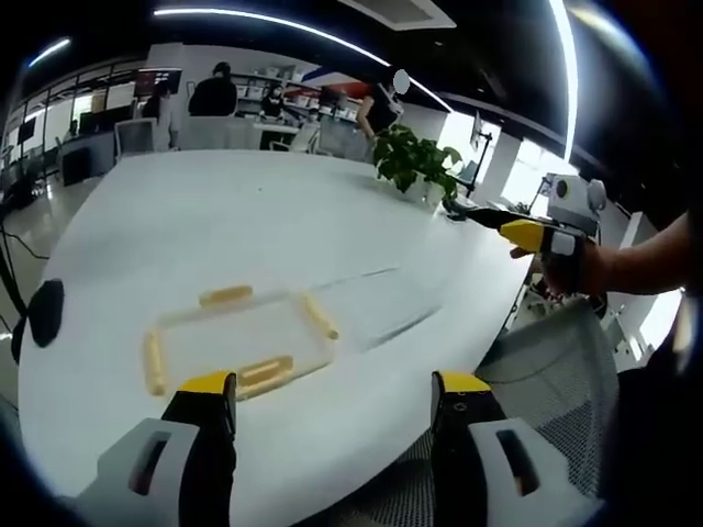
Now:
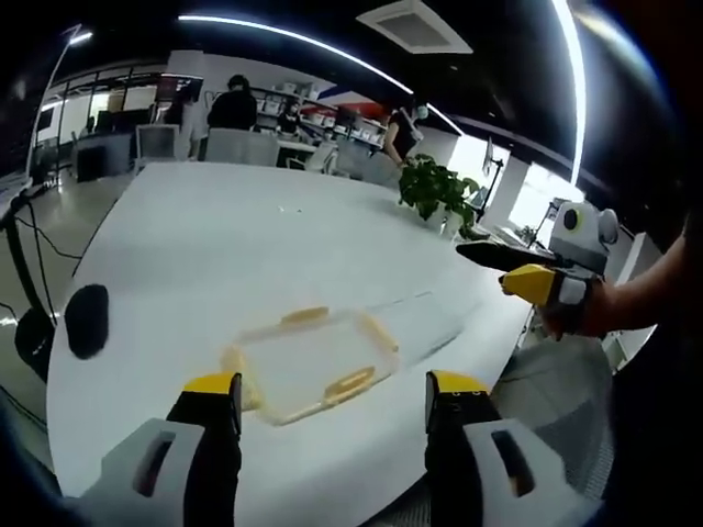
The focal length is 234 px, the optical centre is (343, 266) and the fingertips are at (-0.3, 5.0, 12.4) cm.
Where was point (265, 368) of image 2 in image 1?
[180, 354]
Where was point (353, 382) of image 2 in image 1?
[259, 374]
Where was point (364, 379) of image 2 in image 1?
[276, 370]
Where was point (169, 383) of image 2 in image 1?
[112, 369]
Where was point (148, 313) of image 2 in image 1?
[98, 302]
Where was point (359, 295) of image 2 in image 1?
[318, 273]
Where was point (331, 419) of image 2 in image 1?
[250, 413]
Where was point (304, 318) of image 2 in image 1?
[226, 299]
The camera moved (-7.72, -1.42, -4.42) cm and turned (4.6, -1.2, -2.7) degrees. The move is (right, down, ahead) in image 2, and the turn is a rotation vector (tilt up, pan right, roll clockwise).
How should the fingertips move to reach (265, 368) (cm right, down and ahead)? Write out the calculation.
Match in image 1: (180, 354)
Lens distortion: too large to triangulate
Depth ≈ 21.5 cm
Right of the camera ≈ -8.0 cm
Down from the camera ≈ 10.5 cm
Offset = (right, down, depth) − fingertips = (-8.0, 10.5, 21.5) − (-0.3, 5.0, 12.4) = (-7.7, 5.5, 9.1) cm
Between the fingers? no
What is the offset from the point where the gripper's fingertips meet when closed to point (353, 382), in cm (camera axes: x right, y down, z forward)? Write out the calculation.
Match in image 1: (259, 374)
Lens distortion: too large to triangulate
Depth ≈ 20.2 cm
Right of the camera ≈ 0.9 cm
Down from the camera ≈ 11.0 cm
Offset = (right, down, depth) − fingertips = (0.9, 11.0, 20.2) − (-0.3, 5.0, 12.4) = (1.2, 6.0, 7.8) cm
Between the fingers? no
